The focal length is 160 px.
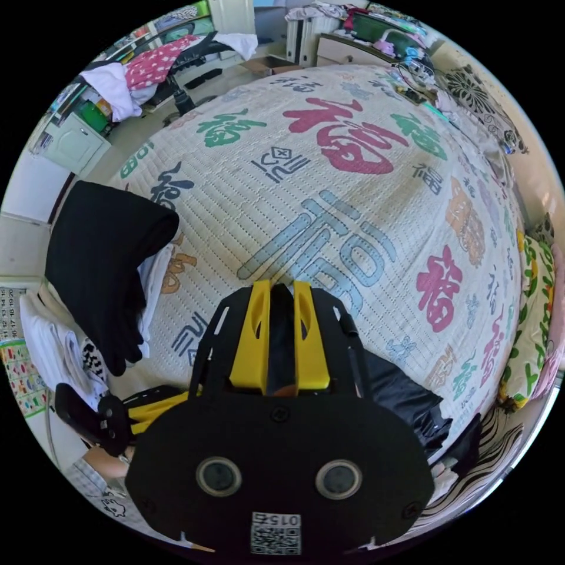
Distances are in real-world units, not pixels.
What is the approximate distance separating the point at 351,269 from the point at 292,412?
0.141 m

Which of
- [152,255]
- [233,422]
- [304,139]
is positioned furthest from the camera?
[304,139]

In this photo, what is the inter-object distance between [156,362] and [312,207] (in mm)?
256

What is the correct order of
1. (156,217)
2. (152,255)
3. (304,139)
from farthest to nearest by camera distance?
(304,139), (152,255), (156,217)

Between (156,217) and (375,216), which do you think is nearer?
(156,217)

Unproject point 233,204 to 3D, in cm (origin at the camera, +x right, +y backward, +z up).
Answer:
(-5.2, -15.9, 8.7)

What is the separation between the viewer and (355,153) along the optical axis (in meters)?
0.164

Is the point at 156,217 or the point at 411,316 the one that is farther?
the point at 411,316

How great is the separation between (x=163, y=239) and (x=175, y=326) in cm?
9.2

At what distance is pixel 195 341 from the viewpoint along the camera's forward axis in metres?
0.155

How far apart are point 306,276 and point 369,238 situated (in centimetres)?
7.8

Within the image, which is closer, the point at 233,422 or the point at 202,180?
the point at 233,422

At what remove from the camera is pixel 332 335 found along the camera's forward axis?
0.254 feet

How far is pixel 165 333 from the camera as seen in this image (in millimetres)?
155

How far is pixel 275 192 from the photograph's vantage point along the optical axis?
160 mm

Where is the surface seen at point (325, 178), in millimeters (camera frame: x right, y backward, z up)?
(49, -161, 123)

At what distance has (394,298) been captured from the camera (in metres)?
0.158

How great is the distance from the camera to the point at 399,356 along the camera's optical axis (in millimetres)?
160

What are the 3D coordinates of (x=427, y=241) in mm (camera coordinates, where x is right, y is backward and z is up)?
(188, -161, 59)

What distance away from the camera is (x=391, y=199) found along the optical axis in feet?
0.509

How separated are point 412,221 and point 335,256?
121mm

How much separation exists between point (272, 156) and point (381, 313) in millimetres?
222

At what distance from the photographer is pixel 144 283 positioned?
13.9 centimetres
